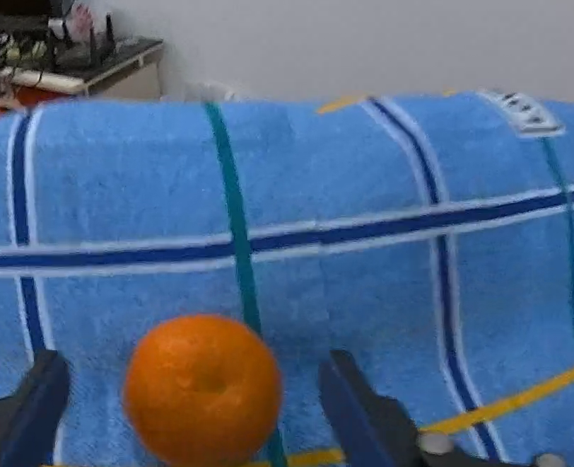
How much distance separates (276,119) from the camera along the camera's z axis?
17.4cm

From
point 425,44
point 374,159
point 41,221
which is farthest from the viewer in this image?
point 425,44

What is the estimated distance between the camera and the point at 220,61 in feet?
4.14

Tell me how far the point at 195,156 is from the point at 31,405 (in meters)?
0.11

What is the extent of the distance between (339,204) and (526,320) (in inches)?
4.16

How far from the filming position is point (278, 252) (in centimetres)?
15.6

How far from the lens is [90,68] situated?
1.10 m

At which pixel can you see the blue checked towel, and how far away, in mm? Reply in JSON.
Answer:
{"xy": [135, 201], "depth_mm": 150}

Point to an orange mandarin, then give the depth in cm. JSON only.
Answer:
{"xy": [202, 392], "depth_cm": 11.5}

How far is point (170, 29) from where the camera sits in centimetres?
125.0

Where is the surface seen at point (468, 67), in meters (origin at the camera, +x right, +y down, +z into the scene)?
(0.469, -0.404, 0.960)

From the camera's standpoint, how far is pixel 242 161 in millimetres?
162

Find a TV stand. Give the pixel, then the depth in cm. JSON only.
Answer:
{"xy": [61, 81], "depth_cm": 105.4}

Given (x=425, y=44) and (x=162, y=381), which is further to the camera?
(x=425, y=44)

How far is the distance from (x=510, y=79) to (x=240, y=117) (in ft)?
3.32

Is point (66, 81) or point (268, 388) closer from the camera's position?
point (268, 388)

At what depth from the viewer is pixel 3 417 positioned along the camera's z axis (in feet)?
0.23

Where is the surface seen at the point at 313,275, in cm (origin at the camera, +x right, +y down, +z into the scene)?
(1.0, 1.5, 15.7)

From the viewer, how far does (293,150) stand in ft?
0.55
